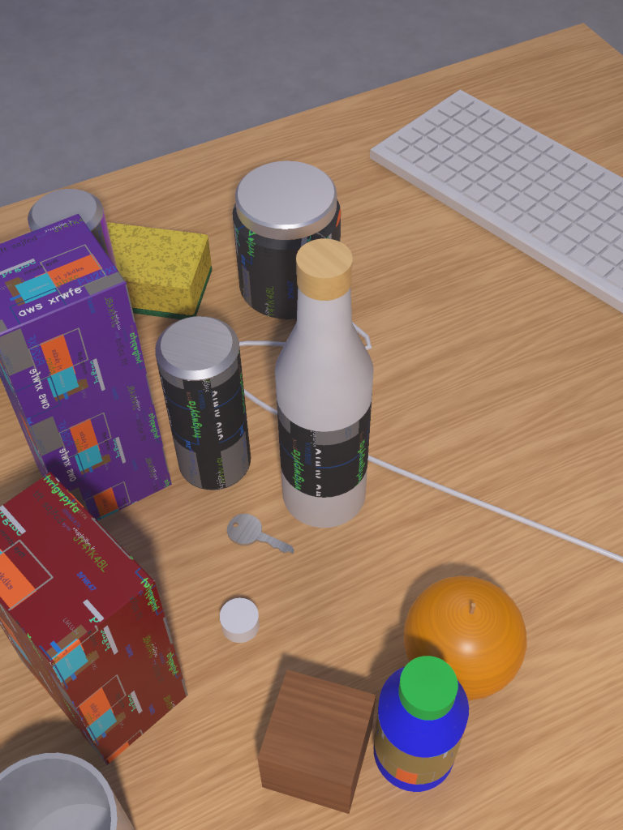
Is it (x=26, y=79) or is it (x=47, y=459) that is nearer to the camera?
(x=47, y=459)

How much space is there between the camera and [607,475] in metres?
0.715

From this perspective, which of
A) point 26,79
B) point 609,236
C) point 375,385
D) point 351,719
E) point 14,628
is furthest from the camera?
point 26,79

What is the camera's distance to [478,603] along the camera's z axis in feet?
1.905

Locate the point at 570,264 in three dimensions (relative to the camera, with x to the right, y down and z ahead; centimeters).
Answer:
(21.7, -12.6, 82.5)

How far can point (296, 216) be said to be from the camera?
734mm

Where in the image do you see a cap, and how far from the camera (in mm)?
[239, 620], 634 mm

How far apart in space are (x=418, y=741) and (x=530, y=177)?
55.1 cm

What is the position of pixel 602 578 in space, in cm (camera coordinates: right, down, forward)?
(19.6, 11.0, 66.5)

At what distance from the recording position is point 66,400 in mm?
589

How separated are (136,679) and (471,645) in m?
0.191

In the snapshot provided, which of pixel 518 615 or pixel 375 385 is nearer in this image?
pixel 518 615

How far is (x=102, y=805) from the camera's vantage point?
570 mm

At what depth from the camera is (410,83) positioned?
1004mm

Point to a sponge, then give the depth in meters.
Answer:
[162, 268], 0.789 meters

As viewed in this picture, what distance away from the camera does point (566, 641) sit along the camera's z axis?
0.638 metres

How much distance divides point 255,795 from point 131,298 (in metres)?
0.403

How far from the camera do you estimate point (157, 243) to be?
0.807 metres

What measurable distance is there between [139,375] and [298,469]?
0.119m
